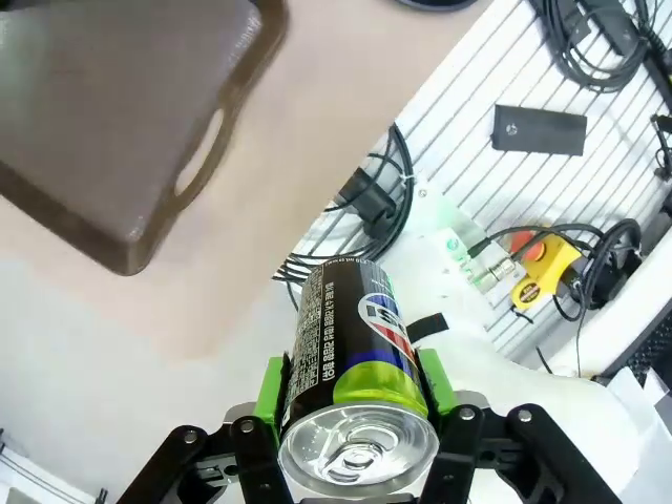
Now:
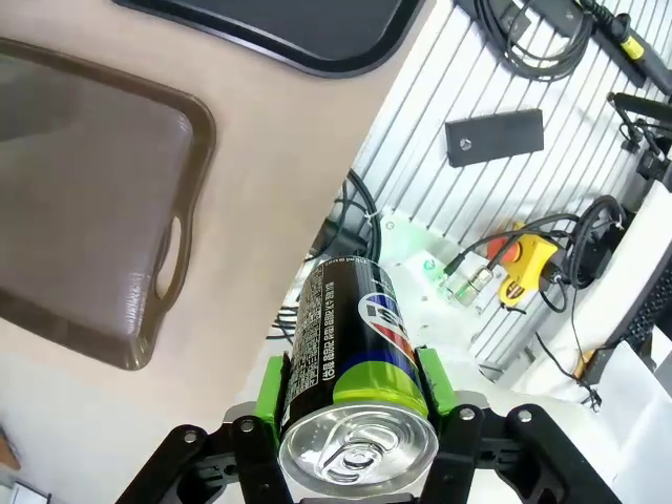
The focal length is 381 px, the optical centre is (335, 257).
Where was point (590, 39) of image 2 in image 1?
[642, 64]
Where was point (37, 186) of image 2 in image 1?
[80, 53]
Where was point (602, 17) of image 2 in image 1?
[656, 45]
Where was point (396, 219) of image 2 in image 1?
[429, 189]
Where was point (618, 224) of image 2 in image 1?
[637, 252]
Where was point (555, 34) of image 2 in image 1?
[611, 49]
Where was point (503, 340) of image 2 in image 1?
[504, 347]
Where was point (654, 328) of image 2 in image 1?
[650, 370]
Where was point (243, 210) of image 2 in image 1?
[291, 118]
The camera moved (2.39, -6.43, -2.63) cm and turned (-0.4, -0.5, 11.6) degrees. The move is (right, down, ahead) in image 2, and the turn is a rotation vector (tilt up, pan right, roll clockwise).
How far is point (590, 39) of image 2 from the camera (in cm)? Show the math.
Same point in image 1: (642, 64)
Lens distortion: too large to triangulate
Depth ≈ 41.8 cm
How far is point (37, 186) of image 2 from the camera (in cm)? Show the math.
Same point in image 1: (80, 53)
Lens distortion: too large to triangulate
Depth ≈ 26.7 cm
